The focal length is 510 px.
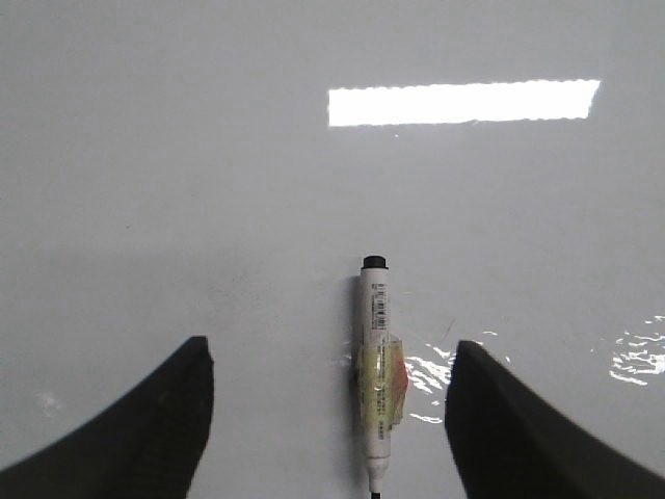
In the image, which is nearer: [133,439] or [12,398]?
[133,439]

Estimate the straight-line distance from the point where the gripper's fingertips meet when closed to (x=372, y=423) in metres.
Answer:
0.172

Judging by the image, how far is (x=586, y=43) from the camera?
35.0 centimetres

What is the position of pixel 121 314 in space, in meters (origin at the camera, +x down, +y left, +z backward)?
(0.049, 0.121, -0.294)

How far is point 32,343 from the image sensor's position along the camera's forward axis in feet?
0.941

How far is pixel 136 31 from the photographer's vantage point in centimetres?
32.3

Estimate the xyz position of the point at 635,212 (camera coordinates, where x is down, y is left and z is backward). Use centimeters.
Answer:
(-1.0, -19.4, -33.2)

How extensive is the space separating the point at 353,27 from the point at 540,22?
0.127m

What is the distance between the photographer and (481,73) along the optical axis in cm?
33.9

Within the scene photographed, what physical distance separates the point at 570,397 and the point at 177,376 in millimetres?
285

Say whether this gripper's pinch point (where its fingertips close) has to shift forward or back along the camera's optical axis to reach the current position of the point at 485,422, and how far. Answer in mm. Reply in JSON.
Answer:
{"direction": "back", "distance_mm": 24}

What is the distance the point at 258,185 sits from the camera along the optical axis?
31.4 centimetres

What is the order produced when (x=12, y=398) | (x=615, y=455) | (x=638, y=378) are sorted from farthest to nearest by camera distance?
(x=638, y=378) → (x=12, y=398) → (x=615, y=455)

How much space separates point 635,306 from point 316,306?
19.9cm

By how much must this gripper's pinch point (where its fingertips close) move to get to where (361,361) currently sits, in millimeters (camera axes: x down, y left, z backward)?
(40, -16, -168)

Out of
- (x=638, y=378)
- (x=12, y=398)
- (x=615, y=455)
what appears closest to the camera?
(x=615, y=455)

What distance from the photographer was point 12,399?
28.1cm

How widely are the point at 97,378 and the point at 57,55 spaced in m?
0.195

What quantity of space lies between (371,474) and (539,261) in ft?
0.528

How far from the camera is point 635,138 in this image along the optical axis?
34.1cm

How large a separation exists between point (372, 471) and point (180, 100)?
0.791 ft

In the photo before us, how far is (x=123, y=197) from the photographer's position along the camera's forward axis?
1.001 feet

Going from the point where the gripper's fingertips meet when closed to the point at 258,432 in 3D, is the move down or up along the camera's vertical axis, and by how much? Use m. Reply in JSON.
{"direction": "down", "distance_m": 0.082}

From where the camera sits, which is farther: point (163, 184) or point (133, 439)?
point (163, 184)

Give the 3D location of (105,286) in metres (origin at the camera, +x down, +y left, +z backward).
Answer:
(0.033, 0.130, -0.295)

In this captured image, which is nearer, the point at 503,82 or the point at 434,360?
the point at 434,360

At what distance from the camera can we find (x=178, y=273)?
30.0cm
